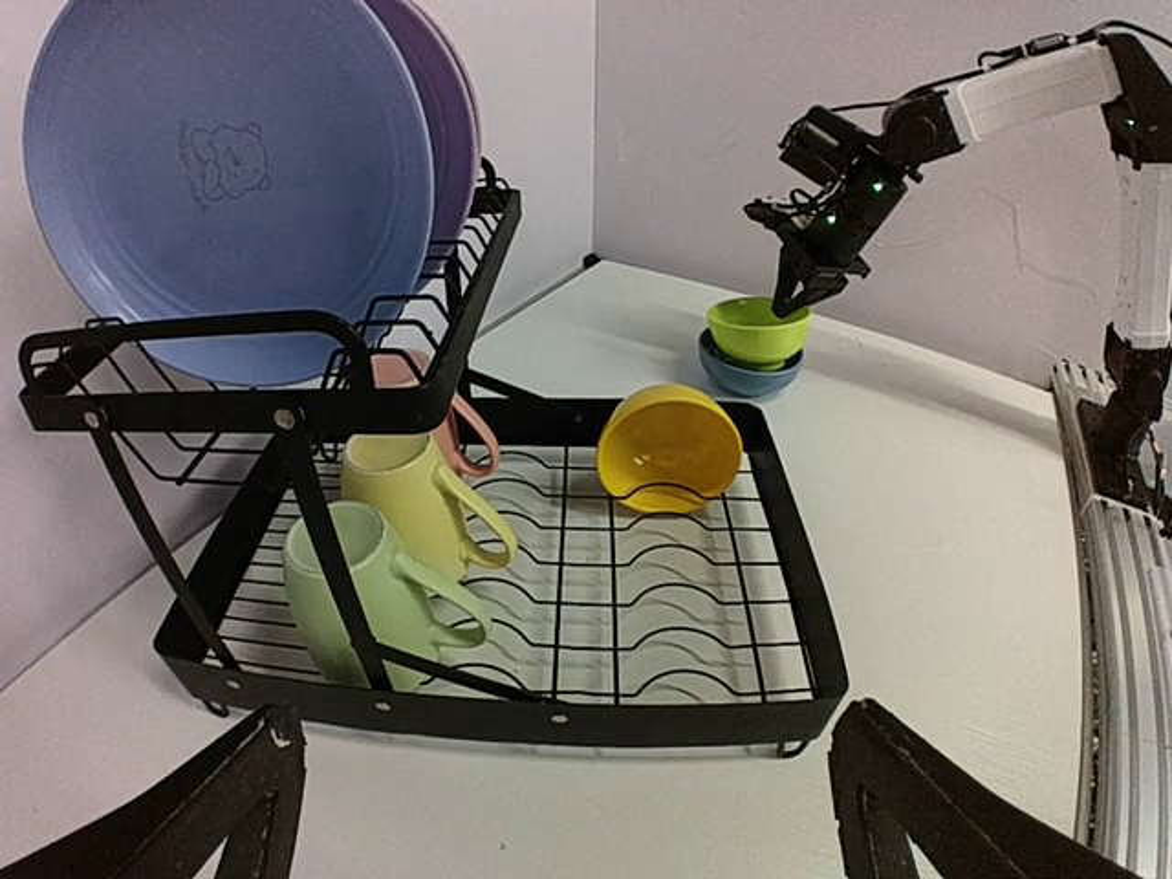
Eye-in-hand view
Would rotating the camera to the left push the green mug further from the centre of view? No.
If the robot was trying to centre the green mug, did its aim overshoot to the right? Yes.
